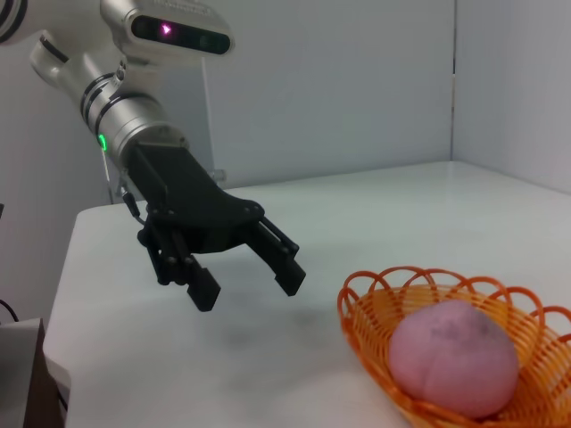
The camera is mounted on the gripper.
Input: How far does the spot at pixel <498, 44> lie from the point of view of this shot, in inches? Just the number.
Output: 30.6
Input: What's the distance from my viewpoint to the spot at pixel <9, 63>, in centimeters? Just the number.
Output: 106.4
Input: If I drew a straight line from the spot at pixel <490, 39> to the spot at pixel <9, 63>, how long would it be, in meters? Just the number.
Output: 0.882
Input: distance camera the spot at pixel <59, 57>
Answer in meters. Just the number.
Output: 0.484
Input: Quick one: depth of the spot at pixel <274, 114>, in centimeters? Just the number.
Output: 82.8
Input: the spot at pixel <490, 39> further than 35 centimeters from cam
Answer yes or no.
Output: yes
